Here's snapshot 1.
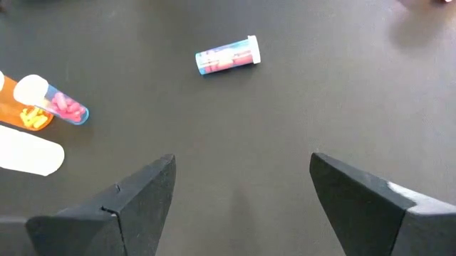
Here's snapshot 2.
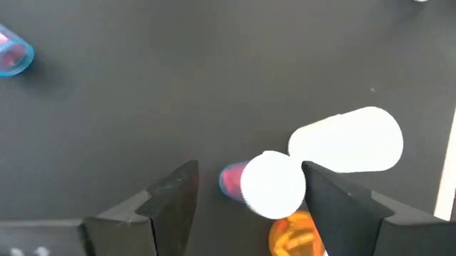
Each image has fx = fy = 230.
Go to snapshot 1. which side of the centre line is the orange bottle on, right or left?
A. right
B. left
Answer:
B.
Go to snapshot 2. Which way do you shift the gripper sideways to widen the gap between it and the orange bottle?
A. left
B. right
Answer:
A.
